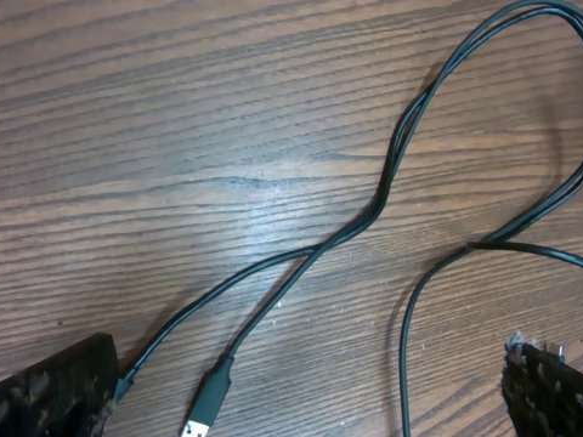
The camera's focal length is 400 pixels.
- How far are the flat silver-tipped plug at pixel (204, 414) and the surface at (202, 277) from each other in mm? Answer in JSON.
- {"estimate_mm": 73}
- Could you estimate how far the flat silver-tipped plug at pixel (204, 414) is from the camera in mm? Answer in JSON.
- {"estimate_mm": 212}
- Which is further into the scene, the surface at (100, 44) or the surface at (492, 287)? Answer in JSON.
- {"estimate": "surface at (492, 287)"}
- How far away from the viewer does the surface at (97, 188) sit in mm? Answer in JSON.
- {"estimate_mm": 218}
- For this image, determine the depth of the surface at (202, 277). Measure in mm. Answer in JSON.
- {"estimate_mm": 223}
